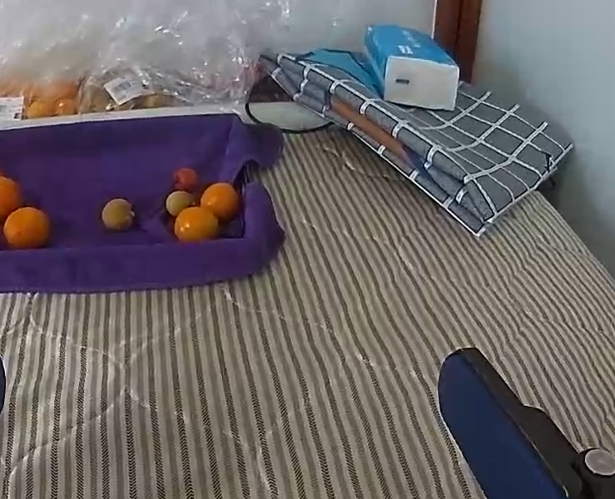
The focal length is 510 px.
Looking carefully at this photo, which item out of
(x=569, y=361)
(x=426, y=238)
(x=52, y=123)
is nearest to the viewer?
(x=569, y=361)

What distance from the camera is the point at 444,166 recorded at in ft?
1.475

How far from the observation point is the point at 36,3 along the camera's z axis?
0.525 metres

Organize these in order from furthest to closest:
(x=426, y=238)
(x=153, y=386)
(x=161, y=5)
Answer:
(x=161, y=5) > (x=426, y=238) > (x=153, y=386)

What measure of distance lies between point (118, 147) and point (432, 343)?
362 mm

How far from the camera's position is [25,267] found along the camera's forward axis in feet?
1.137

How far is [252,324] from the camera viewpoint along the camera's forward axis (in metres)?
0.363

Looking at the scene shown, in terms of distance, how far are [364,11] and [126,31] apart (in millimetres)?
349

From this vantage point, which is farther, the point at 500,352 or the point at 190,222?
the point at 190,222

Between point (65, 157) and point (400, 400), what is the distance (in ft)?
1.326

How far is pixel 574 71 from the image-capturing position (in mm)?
534

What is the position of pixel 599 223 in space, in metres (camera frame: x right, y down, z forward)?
(0.351, -0.023, 0.542)

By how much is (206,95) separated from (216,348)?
1.012 ft

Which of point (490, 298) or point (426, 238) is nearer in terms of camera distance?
point (490, 298)

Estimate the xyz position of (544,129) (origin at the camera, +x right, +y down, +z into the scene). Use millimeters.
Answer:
(290, -135, 560)

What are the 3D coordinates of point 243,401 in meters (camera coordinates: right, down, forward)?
(-0.038, 0.097, 0.315)

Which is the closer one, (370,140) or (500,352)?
(500,352)

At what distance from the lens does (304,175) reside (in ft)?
1.669

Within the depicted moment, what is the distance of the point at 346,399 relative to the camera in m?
0.322

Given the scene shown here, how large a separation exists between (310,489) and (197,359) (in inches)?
4.66

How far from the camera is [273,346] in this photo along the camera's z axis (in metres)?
0.351

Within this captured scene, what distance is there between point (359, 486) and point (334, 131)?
40.6cm

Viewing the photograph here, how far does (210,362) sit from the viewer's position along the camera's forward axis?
0.334 m
